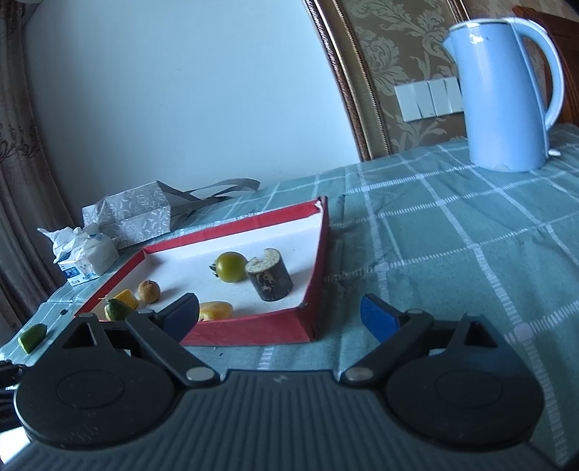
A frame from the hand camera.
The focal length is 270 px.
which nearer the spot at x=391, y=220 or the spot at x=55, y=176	The spot at x=391, y=220.
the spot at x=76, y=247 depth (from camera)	462 millimetres.
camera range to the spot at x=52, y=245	797 millimetres.
